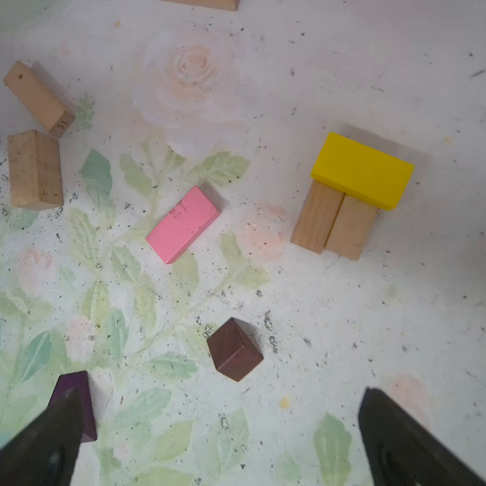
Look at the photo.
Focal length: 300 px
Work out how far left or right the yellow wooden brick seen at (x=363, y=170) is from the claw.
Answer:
9.9 centimeters to the right.
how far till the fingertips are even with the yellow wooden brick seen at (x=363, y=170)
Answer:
13.7 centimeters.
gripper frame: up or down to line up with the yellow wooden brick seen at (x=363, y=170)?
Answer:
Up.
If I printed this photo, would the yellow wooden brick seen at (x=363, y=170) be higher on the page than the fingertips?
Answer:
Yes.
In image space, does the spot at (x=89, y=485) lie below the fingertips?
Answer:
Yes.
